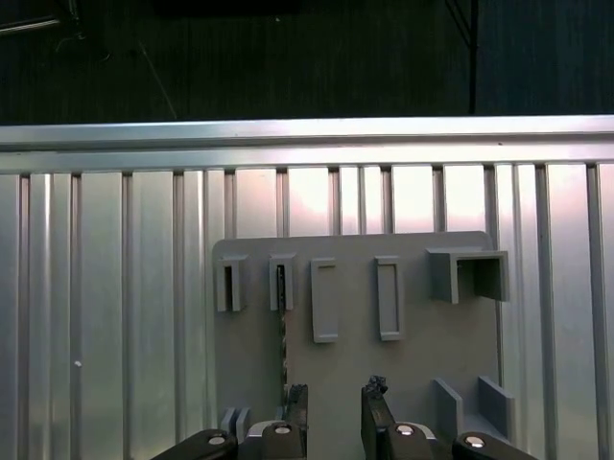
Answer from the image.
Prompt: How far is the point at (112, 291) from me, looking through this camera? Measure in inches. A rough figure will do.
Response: 11

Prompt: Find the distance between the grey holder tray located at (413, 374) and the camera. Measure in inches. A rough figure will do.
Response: 11

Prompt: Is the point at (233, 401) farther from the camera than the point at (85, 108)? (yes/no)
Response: no

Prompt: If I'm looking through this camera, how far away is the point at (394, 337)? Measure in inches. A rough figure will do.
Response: 11

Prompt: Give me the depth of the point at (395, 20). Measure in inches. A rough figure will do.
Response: 44

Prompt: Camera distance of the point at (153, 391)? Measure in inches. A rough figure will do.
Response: 11

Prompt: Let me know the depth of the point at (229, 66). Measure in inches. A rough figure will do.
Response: 44

